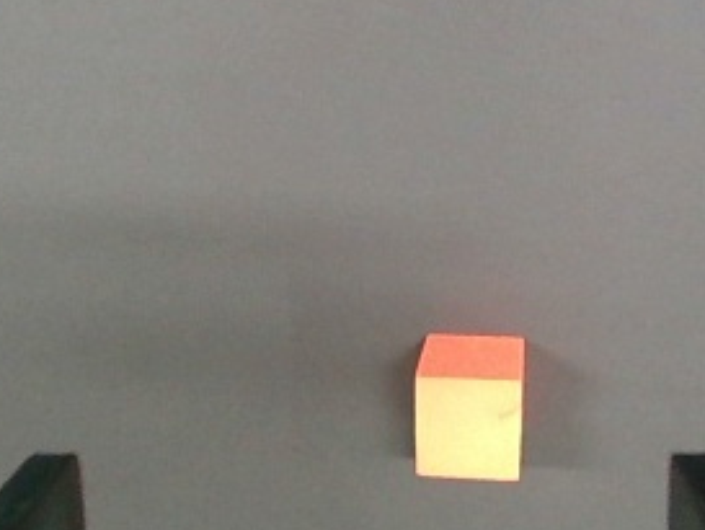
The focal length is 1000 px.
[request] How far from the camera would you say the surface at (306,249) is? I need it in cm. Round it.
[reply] The depth is 63 cm.
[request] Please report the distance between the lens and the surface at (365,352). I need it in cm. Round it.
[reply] Roughly 65 cm from the viewpoint.
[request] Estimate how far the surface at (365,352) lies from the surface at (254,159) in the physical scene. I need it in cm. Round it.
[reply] About 14 cm apart.
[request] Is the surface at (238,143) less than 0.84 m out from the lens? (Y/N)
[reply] Y.
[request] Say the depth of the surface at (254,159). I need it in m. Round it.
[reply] 0.62 m or so.
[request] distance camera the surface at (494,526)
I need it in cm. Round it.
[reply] Estimated at 67 cm.
